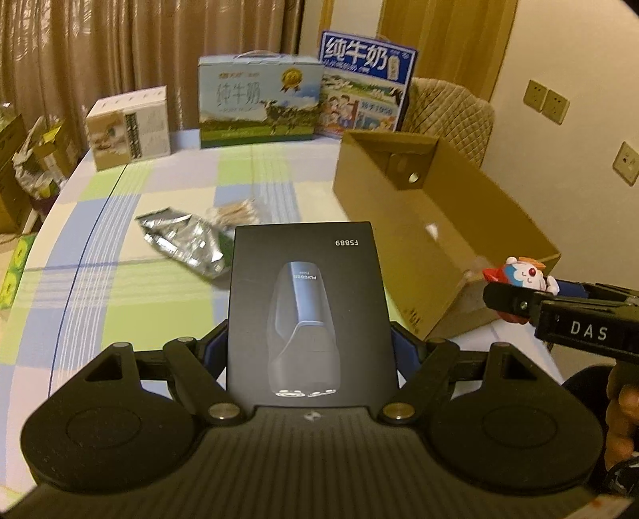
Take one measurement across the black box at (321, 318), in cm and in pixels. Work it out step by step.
True span: about 7.3 cm
Endpoints: (229, 318), (388, 318)
Apparent span = 388 - 229 = 159 px
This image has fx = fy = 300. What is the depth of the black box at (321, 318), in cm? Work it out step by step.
Depth = focal length * true span / apparent span = 300 * 7.3 / 159 = 13.8 cm
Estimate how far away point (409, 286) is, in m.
0.34
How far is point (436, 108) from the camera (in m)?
0.75
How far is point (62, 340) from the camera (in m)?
0.26
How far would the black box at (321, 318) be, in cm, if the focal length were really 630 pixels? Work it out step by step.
Depth = focal length * true span / apparent span = 630 * 7.3 / 159 = 28.9 cm
